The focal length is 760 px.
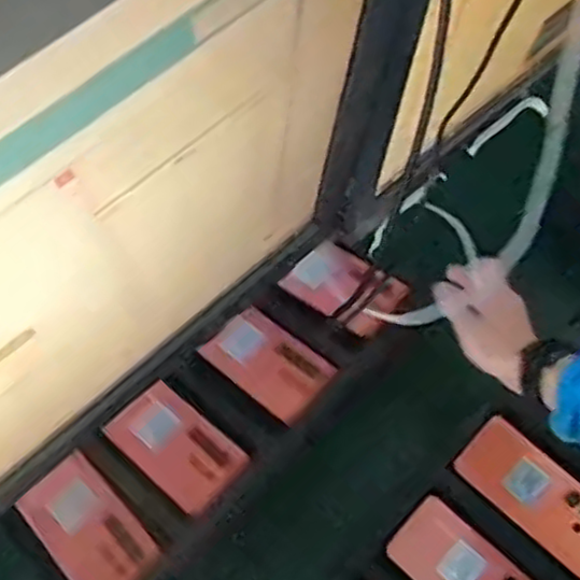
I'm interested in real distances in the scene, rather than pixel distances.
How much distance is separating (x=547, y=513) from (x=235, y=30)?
0.66 meters

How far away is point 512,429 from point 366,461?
0.16m

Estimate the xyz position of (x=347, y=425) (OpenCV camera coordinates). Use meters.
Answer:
(0.058, 0.137, 0.760)

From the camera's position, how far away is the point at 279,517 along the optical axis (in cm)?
73.2

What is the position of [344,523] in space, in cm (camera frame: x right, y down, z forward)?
(5.4, 22.8, 73.2)

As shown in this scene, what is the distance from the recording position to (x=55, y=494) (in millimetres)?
715

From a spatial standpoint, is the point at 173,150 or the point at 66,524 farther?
the point at 66,524

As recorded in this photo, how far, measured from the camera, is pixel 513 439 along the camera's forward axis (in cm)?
76.2

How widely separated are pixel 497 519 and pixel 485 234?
0.28 metres

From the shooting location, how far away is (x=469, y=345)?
0.67m

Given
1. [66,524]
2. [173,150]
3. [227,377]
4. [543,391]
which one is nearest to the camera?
[173,150]

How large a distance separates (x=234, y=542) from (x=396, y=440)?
7.42 inches

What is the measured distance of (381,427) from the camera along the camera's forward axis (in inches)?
30.08

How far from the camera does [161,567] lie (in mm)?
698

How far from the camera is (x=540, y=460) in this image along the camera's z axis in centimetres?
75.0

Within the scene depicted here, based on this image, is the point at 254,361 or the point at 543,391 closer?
the point at 543,391

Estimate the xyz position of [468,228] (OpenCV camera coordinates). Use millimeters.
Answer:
(171, -58, 715)

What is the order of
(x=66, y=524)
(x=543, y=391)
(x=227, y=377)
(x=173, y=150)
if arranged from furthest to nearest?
1. (x=227, y=377)
2. (x=66, y=524)
3. (x=543, y=391)
4. (x=173, y=150)

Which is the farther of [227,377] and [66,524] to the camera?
[227,377]

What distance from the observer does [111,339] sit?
0.28m

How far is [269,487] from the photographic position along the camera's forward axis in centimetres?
73.8

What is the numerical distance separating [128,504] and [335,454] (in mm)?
204

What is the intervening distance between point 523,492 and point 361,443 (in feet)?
0.55
